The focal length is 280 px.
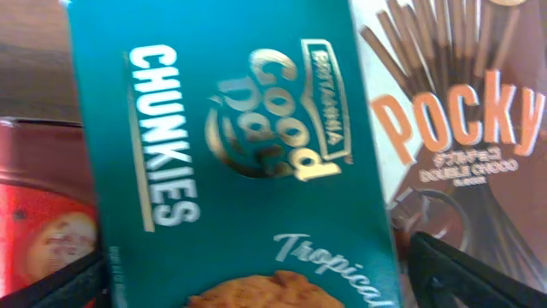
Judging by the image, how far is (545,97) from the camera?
0.335 ft

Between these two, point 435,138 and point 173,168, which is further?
point 435,138

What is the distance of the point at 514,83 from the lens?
10.1cm

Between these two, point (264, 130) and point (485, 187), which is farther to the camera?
point (485, 187)

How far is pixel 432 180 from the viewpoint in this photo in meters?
0.099

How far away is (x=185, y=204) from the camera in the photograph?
0.238 feet

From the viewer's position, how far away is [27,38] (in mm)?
109

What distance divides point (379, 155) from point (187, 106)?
0.066 m

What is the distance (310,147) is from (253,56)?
30 millimetres

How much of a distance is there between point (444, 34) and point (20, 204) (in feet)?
0.483

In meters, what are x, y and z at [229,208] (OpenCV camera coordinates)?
(-0.011, 0.015, 0.074)

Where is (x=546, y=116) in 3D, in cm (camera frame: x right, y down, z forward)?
(10.2, -1.3, 10.2)

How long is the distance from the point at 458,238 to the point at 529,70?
2.66 inches

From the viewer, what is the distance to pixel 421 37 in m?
0.099

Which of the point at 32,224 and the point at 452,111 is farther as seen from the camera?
the point at 452,111

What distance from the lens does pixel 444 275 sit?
7.4cm

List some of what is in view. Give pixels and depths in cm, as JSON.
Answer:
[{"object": "brown Pocky box", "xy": [462, 111], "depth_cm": 10.0}]

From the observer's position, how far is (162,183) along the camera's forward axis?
0.072 m
